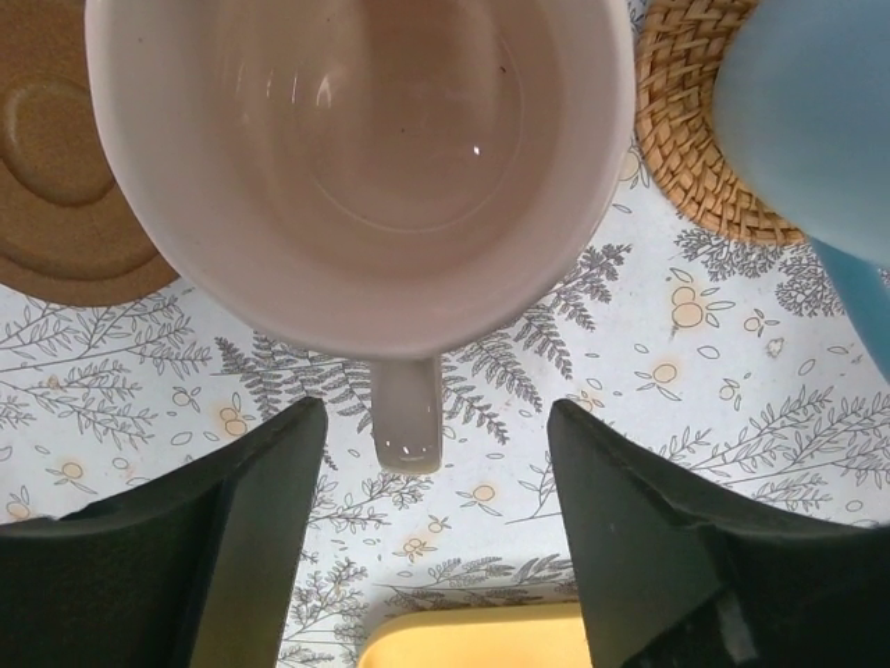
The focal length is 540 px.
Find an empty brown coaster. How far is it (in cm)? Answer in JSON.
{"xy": [56, 181], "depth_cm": 17.8}
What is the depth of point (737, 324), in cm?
19.7
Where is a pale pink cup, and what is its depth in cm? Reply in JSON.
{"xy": [362, 153], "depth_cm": 16.7}
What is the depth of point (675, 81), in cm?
16.3
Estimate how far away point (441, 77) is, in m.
0.16
